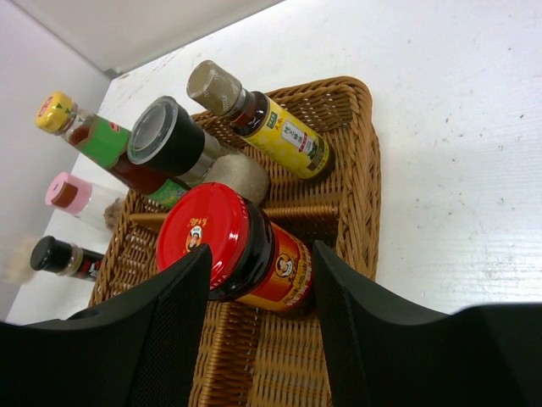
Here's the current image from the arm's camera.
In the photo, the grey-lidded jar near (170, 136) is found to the left of the gripper.
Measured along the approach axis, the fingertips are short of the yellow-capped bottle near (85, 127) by 0.141 metres.
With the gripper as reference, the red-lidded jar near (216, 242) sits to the left.
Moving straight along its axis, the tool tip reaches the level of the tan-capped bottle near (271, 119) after 0.128 metres.
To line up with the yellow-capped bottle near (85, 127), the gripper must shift left.
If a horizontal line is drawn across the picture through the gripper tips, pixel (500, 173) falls above it.
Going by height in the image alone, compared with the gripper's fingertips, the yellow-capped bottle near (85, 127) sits higher.
